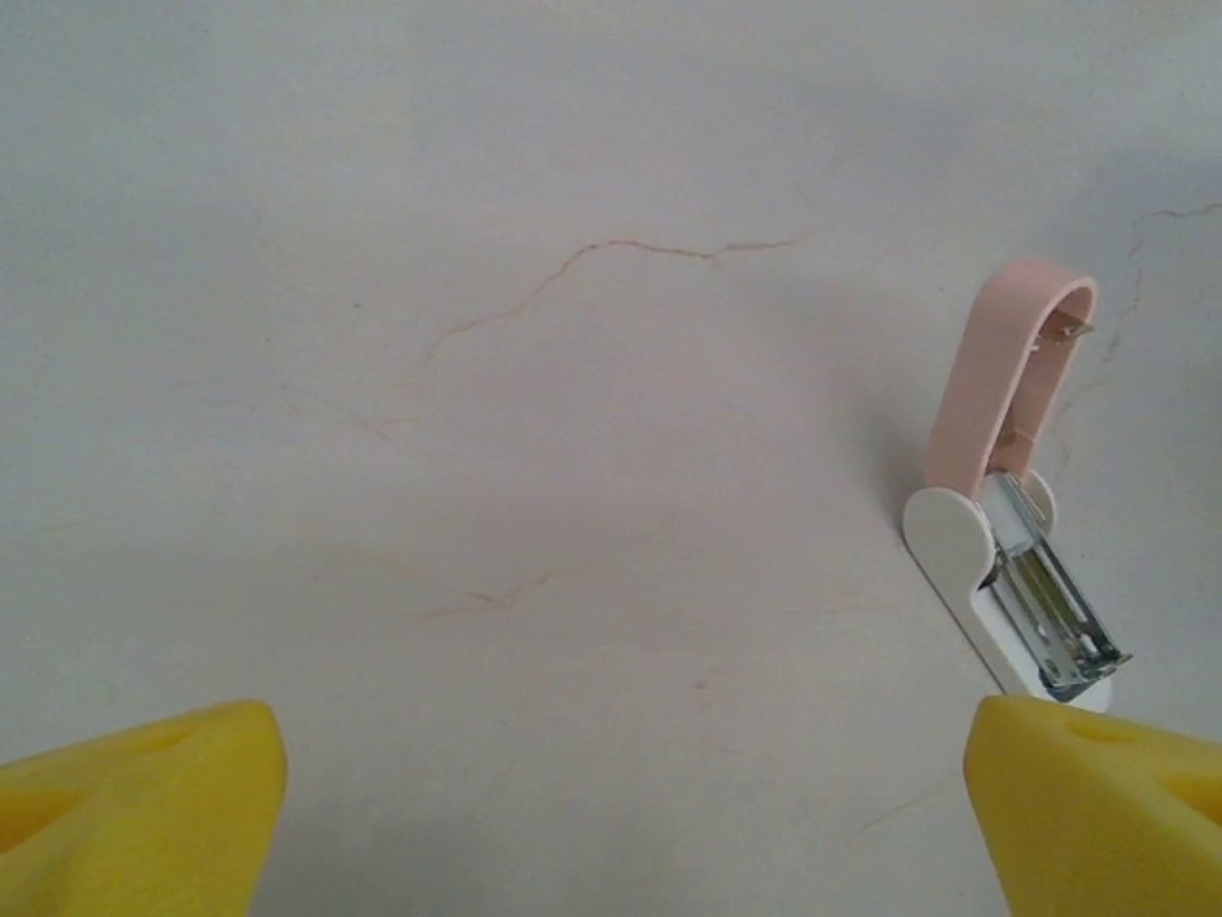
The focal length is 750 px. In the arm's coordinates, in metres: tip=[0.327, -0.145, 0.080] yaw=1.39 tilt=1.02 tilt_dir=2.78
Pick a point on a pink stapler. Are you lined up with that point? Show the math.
Pink stapler: pixel (978, 524)
Spot straight below the gripper: (535, 800)
Gap right in the image ≈ 0.098 m
Gap up in the image ≈ 0.059 m
Image right, in the arm's axes = (cos(yaw), sin(yaw)) = (cos(1.39), sin(1.39)) = (0.180, 0.984)
Image up, in the arm's axes = (-sin(yaw), cos(yaw)) = (-0.984, 0.180)
Move = gap right × image right + gap up × image up = 0.098 × (0.180, 0.984) + 0.059 × (-0.984, 0.180) = (-0.040, 0.107) m
Goal = tip + move = (0.327, -0.145) + (-0.040, 0.107) = (0.287, -0.038) m
Distance to move = √((-0.040)² + 0.107²) = 0.114 m
Lined up (within 0.02 m)? 0.114 ≥ 0.02, so no
